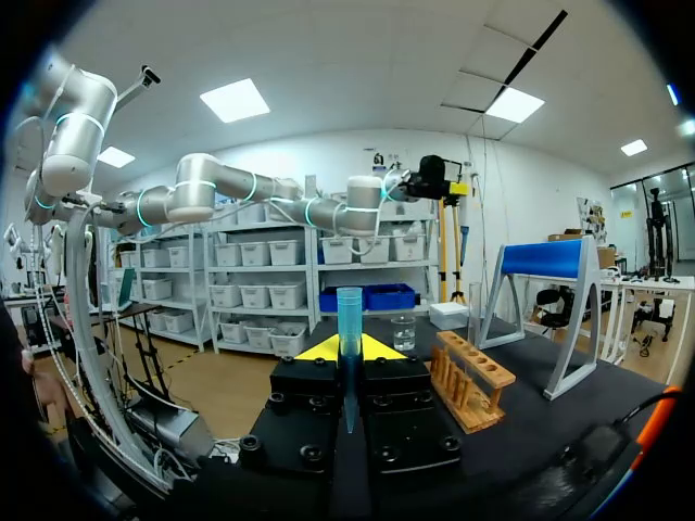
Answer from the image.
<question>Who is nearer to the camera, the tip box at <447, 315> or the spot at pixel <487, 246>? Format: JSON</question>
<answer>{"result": "tip box at <447, 315>"}</answer>
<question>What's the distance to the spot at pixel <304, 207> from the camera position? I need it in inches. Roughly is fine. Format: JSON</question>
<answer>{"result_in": 28}</answer>
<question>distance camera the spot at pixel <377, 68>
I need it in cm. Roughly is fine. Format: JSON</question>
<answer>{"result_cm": 153}</answer>
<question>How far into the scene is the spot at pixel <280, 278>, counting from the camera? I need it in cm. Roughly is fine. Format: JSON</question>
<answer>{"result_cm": 252}</answer>
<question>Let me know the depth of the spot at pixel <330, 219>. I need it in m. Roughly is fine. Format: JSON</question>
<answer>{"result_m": 0.69}</answer>
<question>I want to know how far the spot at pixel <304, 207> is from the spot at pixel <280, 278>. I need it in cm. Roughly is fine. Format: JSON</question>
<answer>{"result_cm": 197}</answer>
